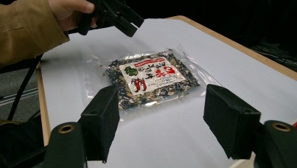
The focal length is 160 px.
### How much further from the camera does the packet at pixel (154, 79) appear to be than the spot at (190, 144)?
0.090m

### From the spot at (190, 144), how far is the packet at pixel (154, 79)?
0.148m

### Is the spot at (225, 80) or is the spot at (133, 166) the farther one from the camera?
the spot at (225, 80)

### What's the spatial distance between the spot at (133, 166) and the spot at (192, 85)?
0.195m

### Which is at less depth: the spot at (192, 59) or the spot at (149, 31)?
the spot at (192, 59)

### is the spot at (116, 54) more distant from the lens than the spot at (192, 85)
yes

